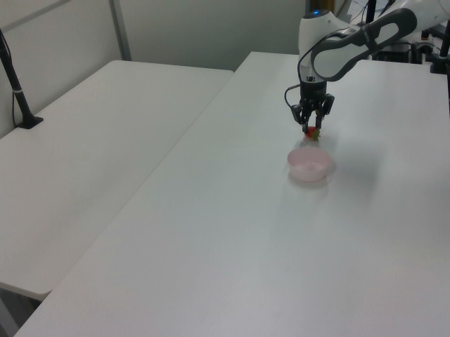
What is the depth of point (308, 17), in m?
1.088
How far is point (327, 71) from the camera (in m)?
1.030
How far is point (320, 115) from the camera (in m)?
1.286
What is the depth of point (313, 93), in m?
1.201
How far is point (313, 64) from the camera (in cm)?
105.1
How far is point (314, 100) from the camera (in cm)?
124.6
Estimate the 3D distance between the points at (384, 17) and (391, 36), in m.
0.043
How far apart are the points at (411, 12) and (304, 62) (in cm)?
31.6
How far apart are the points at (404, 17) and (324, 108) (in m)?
0.432
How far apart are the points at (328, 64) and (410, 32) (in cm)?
18.8
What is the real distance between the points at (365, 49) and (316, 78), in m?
0.212
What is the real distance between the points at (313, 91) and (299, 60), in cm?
9.7
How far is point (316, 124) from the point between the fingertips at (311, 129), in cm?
2.3
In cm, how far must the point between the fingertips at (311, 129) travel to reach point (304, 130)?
3.5
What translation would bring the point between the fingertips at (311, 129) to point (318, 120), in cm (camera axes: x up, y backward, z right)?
2.6, 1.5, 1.8
